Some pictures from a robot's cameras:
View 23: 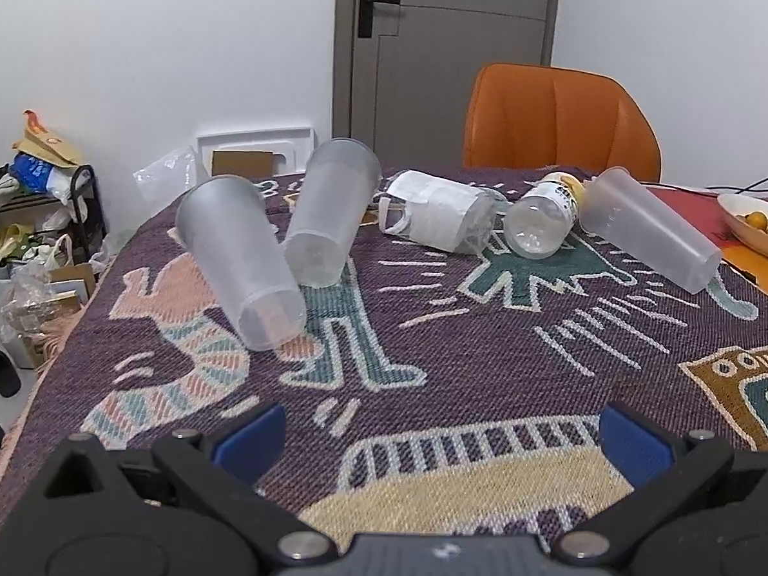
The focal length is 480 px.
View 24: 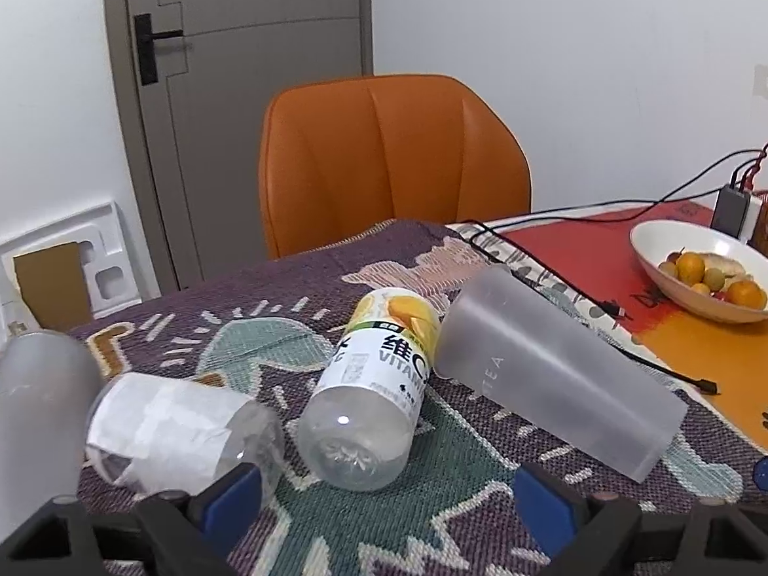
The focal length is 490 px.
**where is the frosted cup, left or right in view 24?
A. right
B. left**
A

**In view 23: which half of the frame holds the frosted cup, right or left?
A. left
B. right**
A

